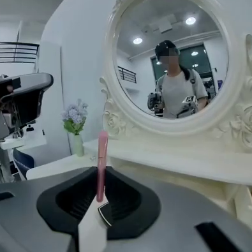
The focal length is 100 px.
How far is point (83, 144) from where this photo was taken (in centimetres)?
44.3

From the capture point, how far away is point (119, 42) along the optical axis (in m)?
0.387

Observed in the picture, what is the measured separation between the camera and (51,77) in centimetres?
13.3

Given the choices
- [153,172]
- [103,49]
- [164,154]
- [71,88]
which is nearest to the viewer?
[164,154]

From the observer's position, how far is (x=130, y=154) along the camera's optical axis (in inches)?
12.72

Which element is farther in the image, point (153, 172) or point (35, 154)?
point (35, 154)

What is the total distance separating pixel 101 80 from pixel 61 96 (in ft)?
2.188

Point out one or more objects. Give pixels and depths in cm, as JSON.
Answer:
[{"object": "pink stick", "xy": [102, 156], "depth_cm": 10.8}]

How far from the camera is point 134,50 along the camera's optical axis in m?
0.368

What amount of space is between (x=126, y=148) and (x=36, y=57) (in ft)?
4.934

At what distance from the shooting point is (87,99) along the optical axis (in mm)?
588

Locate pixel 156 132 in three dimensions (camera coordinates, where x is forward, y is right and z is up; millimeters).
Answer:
(346, 109, -25)

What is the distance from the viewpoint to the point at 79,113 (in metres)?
0.407

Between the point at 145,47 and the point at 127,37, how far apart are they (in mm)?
118

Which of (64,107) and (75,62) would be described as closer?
(75,62)

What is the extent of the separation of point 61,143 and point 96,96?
2.296 ft

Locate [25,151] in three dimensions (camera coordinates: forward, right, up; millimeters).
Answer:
(570, -886, -256)

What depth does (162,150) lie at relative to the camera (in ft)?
1.076
